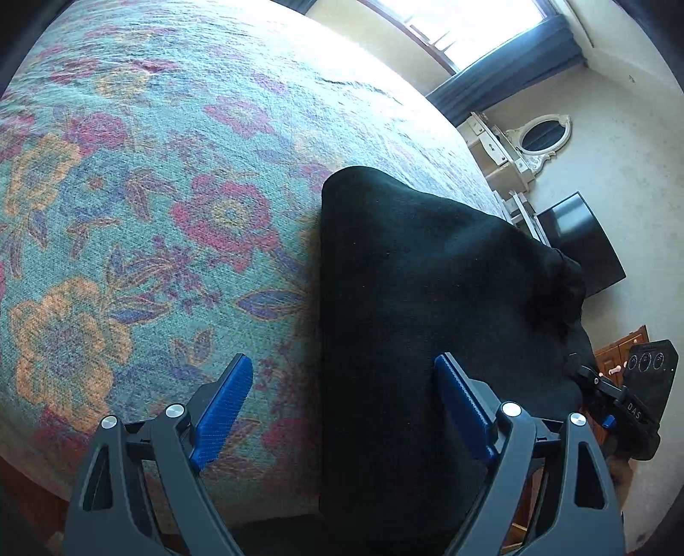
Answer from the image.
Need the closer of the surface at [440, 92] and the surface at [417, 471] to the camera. surface at [417, 471]
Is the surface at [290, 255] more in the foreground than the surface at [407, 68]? Yes.
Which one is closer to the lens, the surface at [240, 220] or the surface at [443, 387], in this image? surface at [443, 387]
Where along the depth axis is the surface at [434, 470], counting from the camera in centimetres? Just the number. 9.4
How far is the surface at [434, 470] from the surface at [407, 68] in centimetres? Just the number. 324.2
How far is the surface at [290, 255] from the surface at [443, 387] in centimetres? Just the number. 13.2
